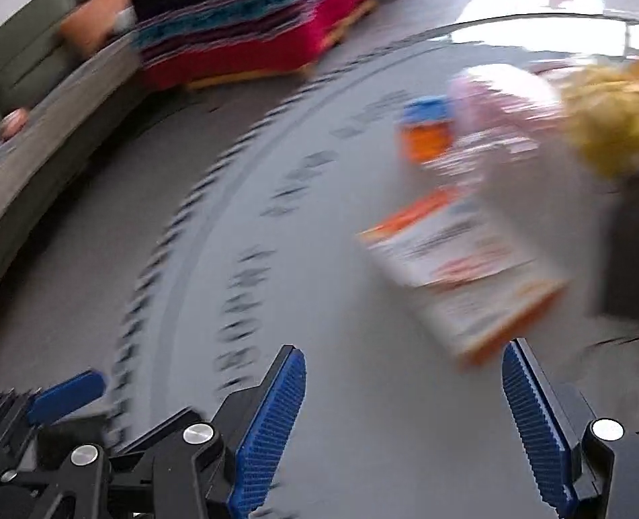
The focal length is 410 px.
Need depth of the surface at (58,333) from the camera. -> 108.5 cm
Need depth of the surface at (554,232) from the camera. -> 22.6 cm
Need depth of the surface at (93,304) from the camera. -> 109.0 cm
